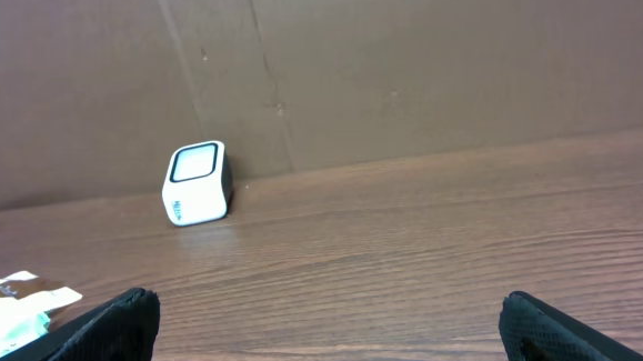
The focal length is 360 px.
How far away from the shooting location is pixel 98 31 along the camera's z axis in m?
0.595

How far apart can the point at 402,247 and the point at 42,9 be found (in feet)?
2.222

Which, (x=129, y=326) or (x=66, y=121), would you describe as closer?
(x=129, y=326)

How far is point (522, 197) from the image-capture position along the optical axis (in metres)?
0.439

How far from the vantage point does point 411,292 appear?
0.337 m

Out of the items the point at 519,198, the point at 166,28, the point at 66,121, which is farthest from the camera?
the point at 66,121

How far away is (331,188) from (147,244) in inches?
11.04

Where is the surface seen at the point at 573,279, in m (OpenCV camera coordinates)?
(0.223, 0.088, 0.312)

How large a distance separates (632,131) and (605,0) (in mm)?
201

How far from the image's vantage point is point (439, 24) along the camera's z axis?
0.526 metres

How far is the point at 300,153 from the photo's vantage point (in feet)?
2.109

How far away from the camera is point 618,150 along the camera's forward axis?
1.631 feet

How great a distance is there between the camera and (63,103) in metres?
0.661

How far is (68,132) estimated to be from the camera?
2.254 ft

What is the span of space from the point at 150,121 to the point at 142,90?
0.056m

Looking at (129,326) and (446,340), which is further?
(446,340)

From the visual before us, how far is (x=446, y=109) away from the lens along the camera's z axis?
1.895 ft

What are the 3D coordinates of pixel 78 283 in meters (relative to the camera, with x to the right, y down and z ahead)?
(-0.310, 0.132, 0.465)

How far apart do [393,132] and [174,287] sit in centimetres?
40.0

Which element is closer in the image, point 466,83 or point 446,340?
point 446,340

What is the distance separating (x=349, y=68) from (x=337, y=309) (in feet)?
1.244

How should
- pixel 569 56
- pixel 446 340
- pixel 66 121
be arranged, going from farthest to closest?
1. pixel 66 121
2. pixel 569 56
3. pixel 446 340

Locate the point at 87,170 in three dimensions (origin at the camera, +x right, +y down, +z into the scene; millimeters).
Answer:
(-462, -20, 718)
